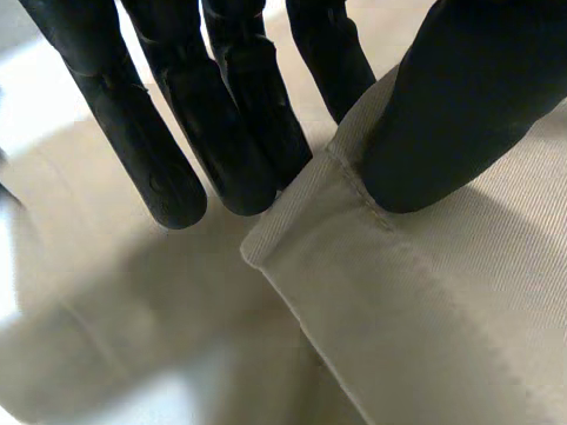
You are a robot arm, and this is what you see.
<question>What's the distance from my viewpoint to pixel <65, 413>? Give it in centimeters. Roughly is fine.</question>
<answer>20cm.</answer>
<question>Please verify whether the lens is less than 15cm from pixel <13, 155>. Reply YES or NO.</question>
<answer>NO.</answer>
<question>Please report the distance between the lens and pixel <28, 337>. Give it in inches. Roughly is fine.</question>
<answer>9in.</answer>
